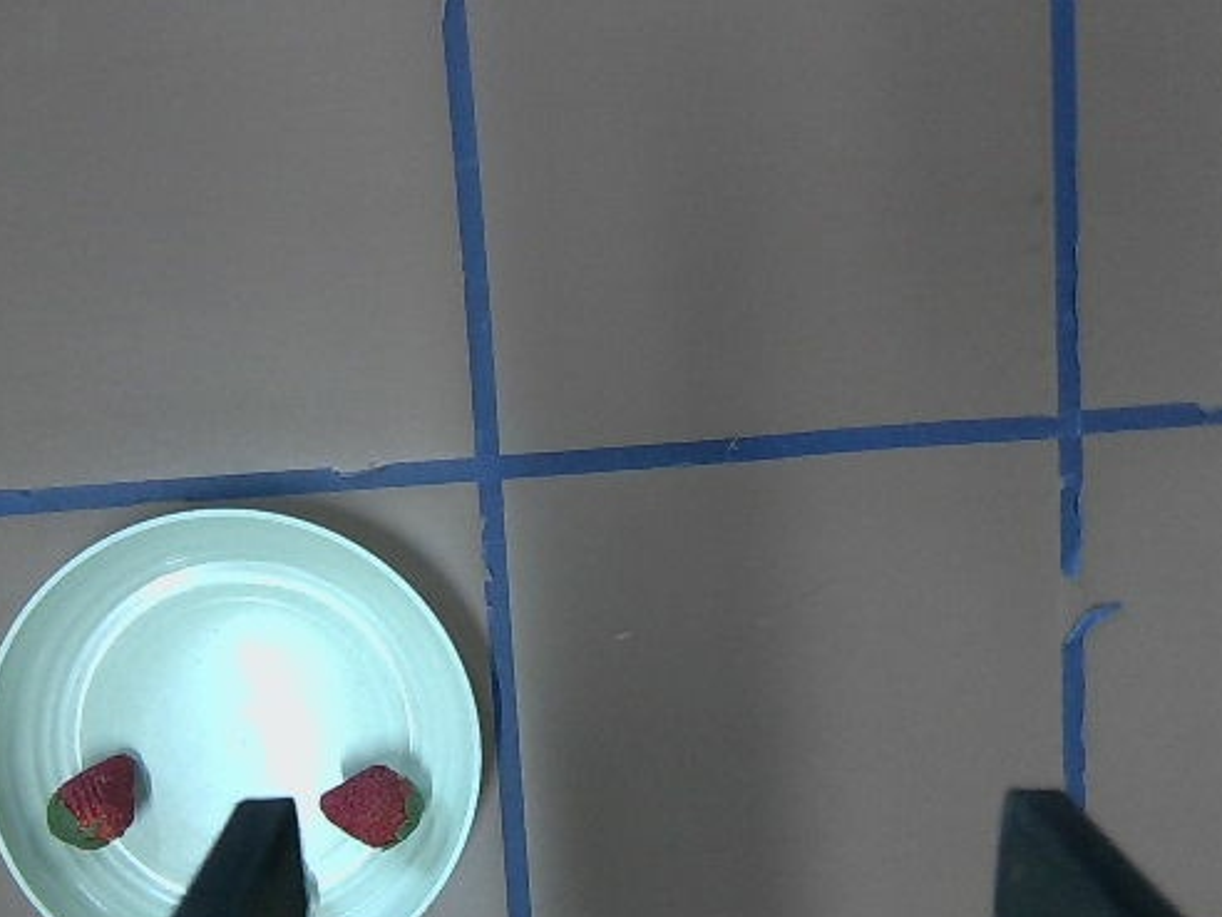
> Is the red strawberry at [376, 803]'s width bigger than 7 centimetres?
no
